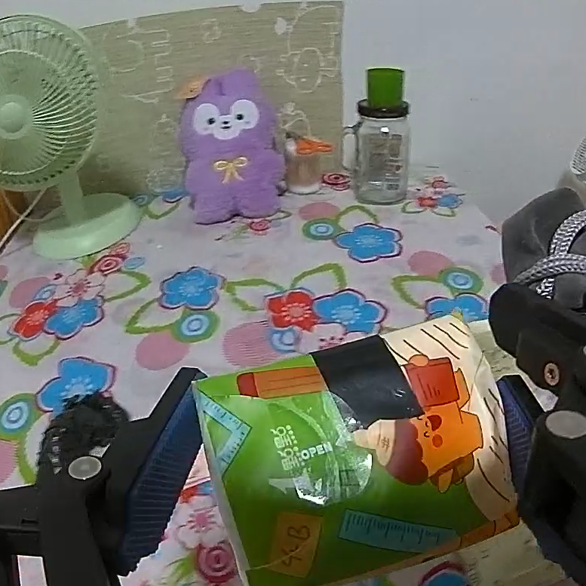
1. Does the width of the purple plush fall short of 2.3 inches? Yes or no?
No
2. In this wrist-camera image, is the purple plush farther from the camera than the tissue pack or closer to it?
Farther
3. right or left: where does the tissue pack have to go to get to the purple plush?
Left
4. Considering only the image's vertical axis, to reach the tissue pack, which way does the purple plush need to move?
Down
